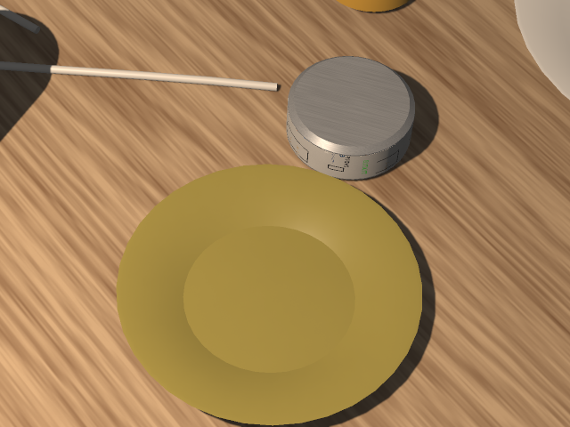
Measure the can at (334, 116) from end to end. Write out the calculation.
Physical size: about 8.4 cm
Endpoints: (286, 114), (414, 121)
Size in the image = sqrt((414 - 286)^2 + (121 - 114)^2) = 128 px
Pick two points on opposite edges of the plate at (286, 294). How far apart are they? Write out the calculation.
Physical size: about 18.7 cm
Endpoints: (117, 294), (421, 294)
Size in the image = 421 - 117 = 304 px
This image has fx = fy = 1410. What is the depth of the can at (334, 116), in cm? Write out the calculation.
Depth = focal length * physical size / size in the image = 1410 * 8.4 / 128 = 92.5 cm
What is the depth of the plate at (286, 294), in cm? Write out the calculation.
Depth = focal length * physical size / size in the image = 1410 * 18.7 / 304 = 86.7 cm
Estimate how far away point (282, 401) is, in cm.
82.7
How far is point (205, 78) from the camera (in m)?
0.975
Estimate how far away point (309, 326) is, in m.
0.867
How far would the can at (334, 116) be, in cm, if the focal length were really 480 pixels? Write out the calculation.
Depth = focal length * physical size / size in the image = 480 * 8.4 / 128 = 31.5 cm
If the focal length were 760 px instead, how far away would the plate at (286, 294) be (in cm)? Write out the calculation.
Depth = focal length * physical size / size in the image = 760 * 18.7 / 304 = 46.8 cm
